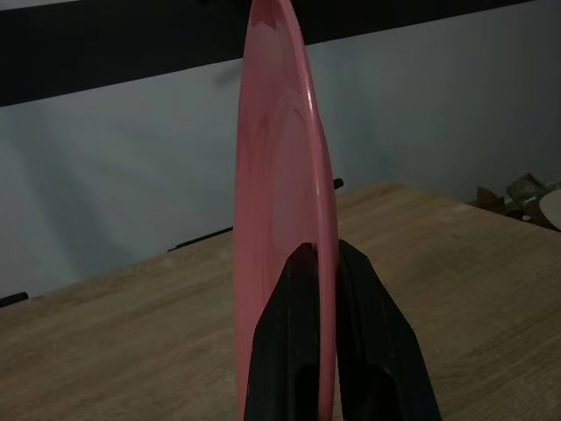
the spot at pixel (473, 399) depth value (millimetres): 217
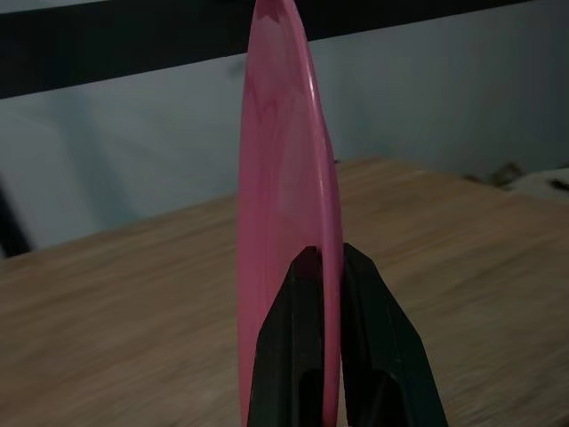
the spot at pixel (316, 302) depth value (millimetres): 76
